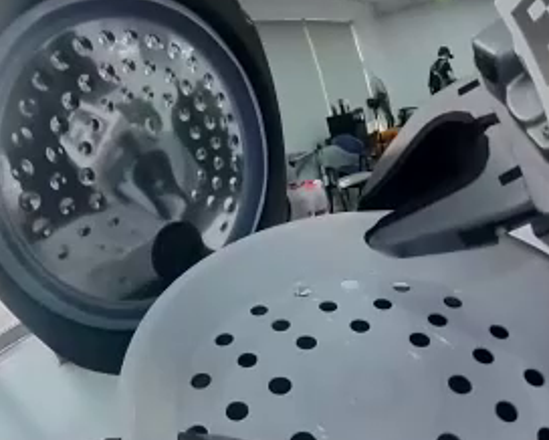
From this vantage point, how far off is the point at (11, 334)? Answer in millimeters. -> Roughly 1870 millimeters from the viewpoint.
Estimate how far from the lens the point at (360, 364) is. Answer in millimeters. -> I'd say 156 millimeters.
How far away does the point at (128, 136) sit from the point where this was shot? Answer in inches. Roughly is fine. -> 7 inches, roughly.
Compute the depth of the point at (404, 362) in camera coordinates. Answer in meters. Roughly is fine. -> Roughly 0.16 meters from the viewpoint.
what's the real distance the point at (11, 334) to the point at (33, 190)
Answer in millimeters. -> It comes to 2935 millimeters.
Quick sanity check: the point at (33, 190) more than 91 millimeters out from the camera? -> Yes
